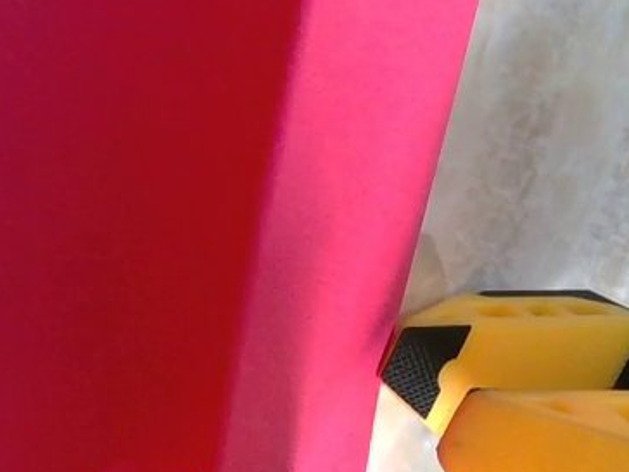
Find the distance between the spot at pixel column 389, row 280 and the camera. 5.5 in
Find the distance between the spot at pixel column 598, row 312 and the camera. 6.7 in
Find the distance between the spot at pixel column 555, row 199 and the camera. 8.5 in
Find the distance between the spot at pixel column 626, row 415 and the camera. 4.5 in
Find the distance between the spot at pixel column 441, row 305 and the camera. 6.5 in
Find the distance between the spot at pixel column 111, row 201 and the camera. 2.8 in
